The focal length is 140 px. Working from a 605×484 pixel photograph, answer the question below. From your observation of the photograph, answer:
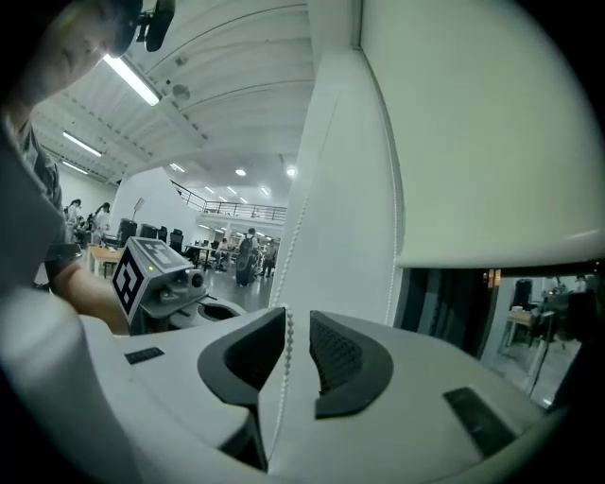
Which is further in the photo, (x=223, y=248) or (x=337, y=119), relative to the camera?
(x=223, y=248)

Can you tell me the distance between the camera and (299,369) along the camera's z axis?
22.4 centimetres

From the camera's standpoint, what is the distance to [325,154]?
0.954 feet

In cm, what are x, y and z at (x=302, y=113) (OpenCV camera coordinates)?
(4.2, -134.1, 122.4)

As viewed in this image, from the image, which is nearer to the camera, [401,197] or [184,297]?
[184,297]

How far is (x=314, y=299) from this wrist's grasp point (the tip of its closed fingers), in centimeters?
16.1

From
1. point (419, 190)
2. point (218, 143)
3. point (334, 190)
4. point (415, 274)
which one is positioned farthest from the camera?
point (218, 143)

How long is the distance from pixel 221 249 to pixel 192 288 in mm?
4257

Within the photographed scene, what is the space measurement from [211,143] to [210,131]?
0.548ft

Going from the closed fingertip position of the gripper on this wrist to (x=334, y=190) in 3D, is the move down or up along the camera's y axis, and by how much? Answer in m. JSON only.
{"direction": "up", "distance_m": 0.154}

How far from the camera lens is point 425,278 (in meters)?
0.19

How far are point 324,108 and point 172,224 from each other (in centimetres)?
470.4

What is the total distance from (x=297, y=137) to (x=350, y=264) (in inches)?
70.03

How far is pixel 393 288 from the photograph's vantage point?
22.8 cm

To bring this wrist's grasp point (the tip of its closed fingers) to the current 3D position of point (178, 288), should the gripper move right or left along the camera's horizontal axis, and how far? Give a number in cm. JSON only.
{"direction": "left", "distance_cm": 12.2}

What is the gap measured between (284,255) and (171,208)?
472.1 centimetres

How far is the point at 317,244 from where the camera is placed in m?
0.27

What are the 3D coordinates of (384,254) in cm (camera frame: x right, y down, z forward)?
(15.8, 2.7, 24.1)

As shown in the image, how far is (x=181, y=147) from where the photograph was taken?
66.03 inches

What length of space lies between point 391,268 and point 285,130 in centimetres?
189.1

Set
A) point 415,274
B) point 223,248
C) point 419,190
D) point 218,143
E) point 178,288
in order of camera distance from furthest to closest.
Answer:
point 223,248
point 218,143
point 415,274
point 419,190
point 178,288

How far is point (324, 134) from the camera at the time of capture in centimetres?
30.0

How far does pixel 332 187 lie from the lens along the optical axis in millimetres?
277

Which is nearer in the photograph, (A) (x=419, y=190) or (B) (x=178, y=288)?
(B) (x=178, y=288)

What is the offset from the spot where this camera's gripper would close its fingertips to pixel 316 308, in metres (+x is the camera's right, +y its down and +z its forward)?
(0.039, 0.074, 0.143)

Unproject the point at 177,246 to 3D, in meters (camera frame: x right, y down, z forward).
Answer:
(-3.459, 0.172, 3.341)

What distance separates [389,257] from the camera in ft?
0.78
